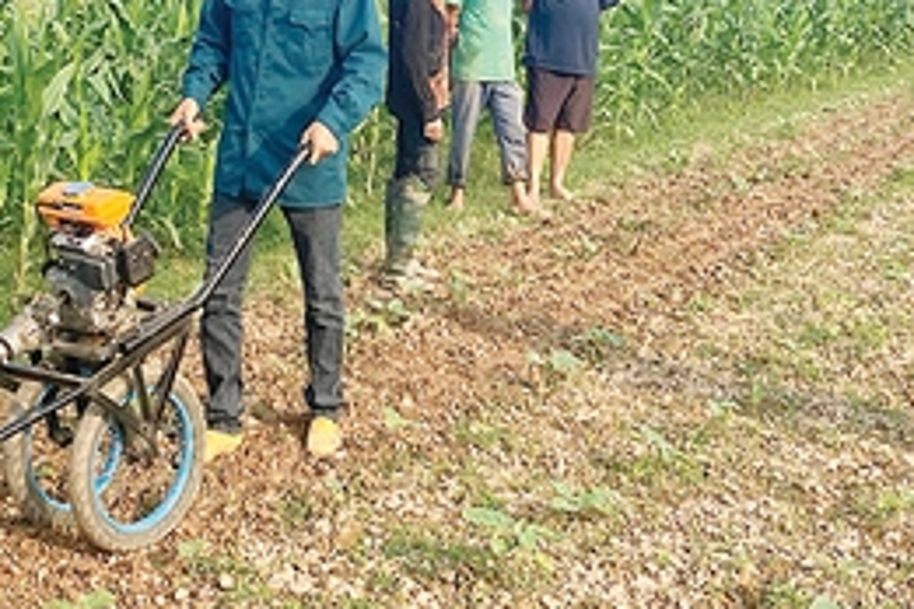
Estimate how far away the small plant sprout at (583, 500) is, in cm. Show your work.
Opposite edges: (546, 505), (619, 500)
Actual span ≈ 25.8 cm
Span in the image = sqrt((619 - 546)^2 + (505 - 500)^2) = 73 px
Focal length ≈ 1370 px
Distance = focal length * actual span / span in the image = 1370 * 25.8 / 73 = 484.2 cm
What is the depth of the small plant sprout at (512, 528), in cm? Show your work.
Opposite edges: (463, 510), (545, 546)
Actual span ≈ 29.8 cm
Span in the image = sqrt((545 - 463)^2 + (546 - 510)^2) = 90 px
Distance = focal length * actual span / span in the image = 1370 * 29.8 / 90 = 453.6 cm
